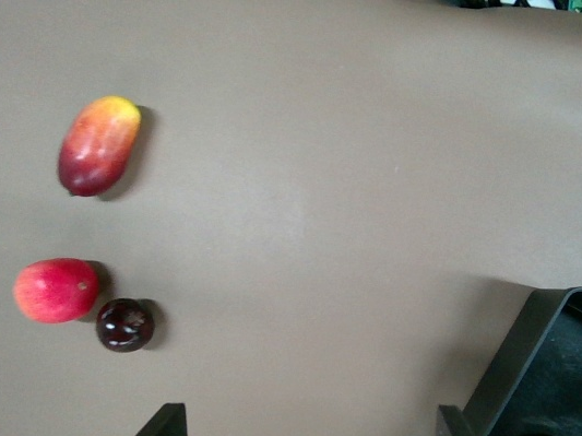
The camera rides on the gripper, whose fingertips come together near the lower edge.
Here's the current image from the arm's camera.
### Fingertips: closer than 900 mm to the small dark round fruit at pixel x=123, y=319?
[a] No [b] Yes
b

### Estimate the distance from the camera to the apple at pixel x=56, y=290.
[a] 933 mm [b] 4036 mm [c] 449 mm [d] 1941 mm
c

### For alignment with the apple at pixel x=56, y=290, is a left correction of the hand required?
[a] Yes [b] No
a

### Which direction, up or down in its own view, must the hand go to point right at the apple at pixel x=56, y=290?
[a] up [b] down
a

